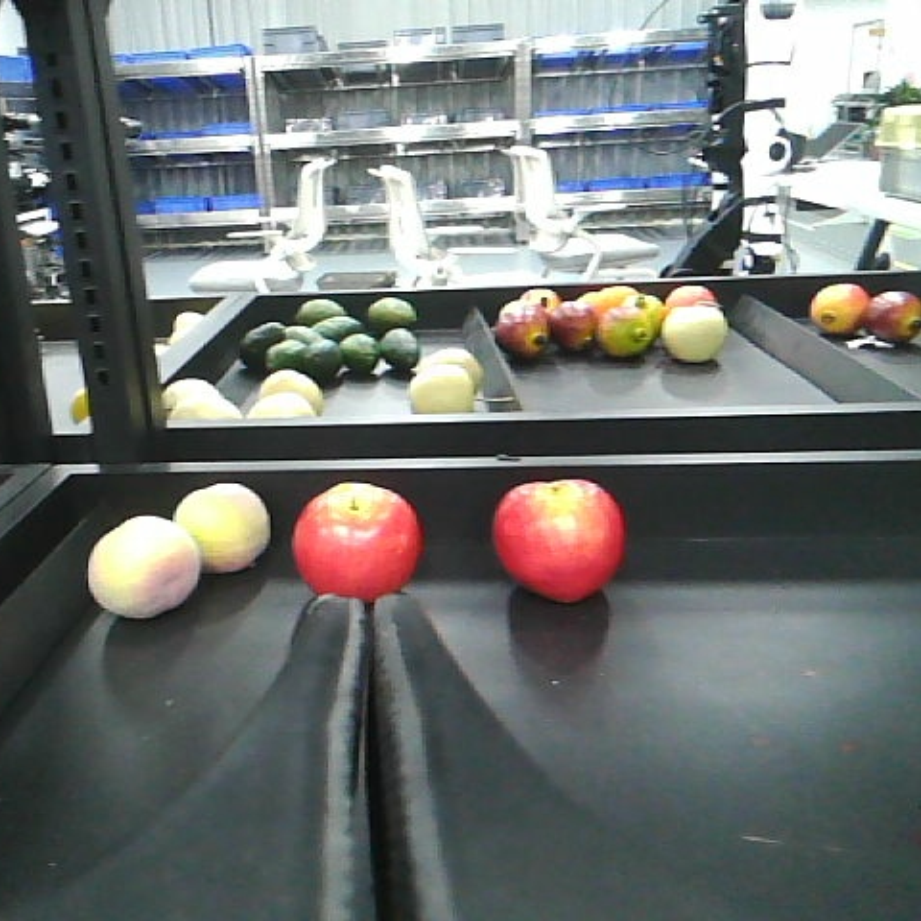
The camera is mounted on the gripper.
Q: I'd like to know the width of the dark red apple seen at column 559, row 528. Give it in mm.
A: about 96 mm
